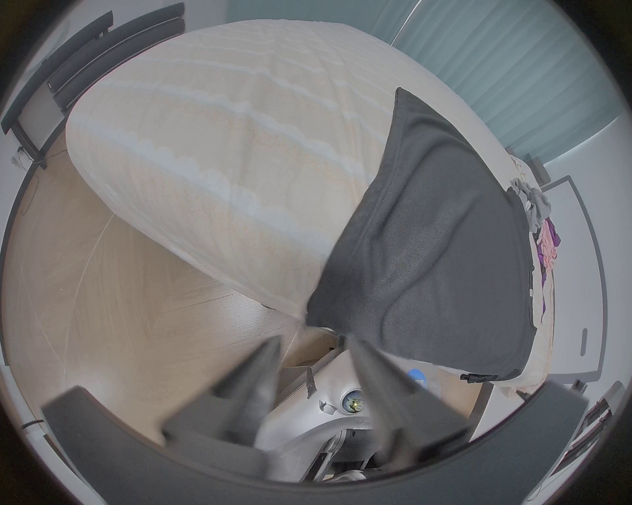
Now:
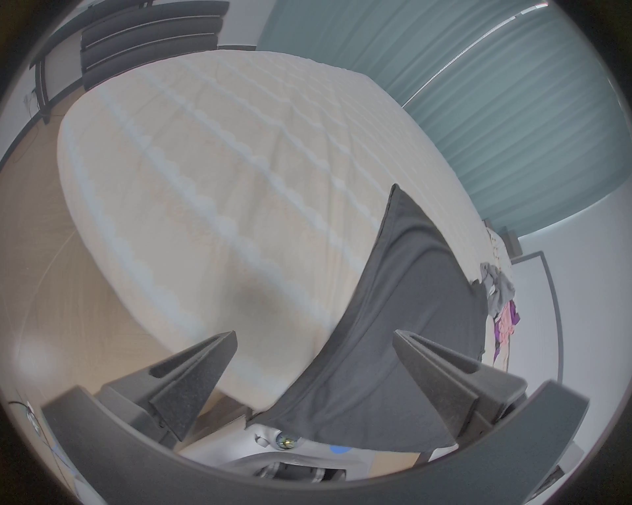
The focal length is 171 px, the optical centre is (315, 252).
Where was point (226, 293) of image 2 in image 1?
[246, 149]
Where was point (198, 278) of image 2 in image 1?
[216, 143]
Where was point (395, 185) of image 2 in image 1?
[399, 88]
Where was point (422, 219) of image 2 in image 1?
[435, 116]
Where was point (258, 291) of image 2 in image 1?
[280, 146]
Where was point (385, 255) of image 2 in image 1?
[405, 131]
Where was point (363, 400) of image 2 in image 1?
[428, 278]
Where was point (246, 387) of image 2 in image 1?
[278, 252]
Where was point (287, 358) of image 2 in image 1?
[324, 211]
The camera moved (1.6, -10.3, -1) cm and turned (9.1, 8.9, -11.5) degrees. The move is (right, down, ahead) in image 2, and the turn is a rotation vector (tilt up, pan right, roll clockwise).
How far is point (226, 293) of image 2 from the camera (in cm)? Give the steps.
Match in image 1: (246, 149)
Lens distortion: too large to triangulate
Estimated depth ~ 12.6 cm
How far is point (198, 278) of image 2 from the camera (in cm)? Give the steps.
Match in image 1: (216, 143)
Lens distortion: too large to triangulate
Estimated depth ~ 11.7 cm
